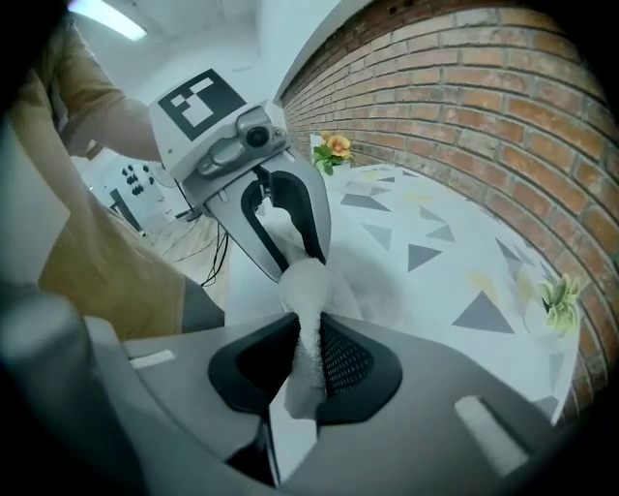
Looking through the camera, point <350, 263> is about 0.20 metres away.
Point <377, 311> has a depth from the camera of 0.15 metres.
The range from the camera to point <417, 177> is 0.40 metres.
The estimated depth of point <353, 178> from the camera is 0.43 metres.
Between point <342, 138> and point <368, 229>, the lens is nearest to point <368, 229>.
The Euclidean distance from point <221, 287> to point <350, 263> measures 1.23 metres.
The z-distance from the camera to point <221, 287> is 1.06 metres.
